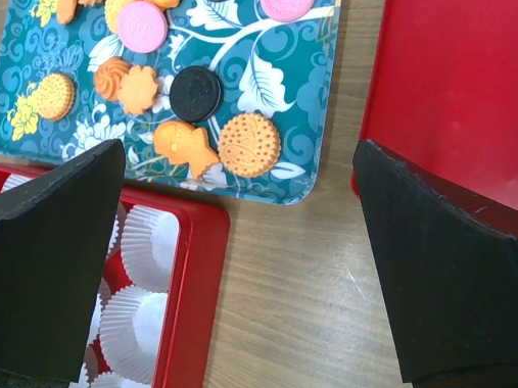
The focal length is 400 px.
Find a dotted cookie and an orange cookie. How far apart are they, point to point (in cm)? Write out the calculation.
Dotted cookie: pixel (53, 99), depth ≈ 39.3 cm
Orange cookie: pixel (248, 141), depth ≈ 29.4 cm
Difference in the image plane ≈ 19.5 cm
Depth difference = 39.3 - 29.4 = 9.9 cm
Straight-line distance = √(difference in the image plane² + depth difference²) = √(19.5² + 9.9²) = 21.9 cm
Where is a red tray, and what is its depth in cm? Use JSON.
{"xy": [203, 223], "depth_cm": 27.5}
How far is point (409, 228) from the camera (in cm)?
10.7
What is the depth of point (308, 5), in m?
0.295
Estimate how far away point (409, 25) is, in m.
0.269
